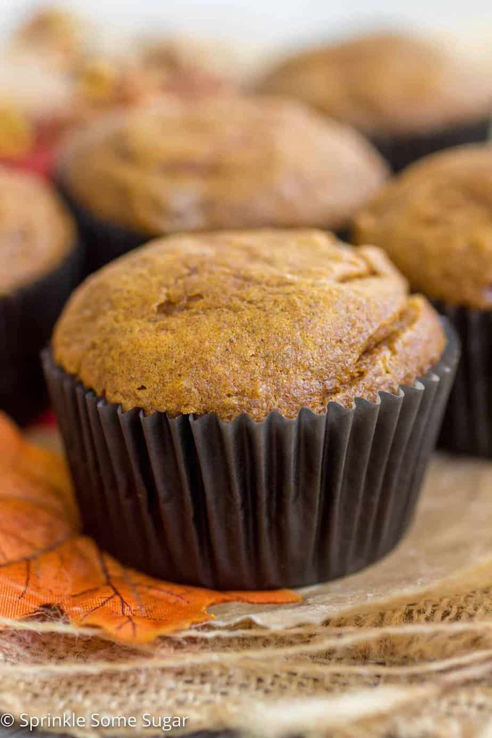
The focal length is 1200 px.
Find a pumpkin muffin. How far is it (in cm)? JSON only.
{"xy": [248, 403], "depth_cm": 19.1}
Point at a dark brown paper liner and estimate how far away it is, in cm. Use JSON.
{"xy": [250, 484], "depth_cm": 19.6}
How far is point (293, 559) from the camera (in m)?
0.205
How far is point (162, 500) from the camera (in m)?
0.200
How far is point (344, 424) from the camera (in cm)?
19.2
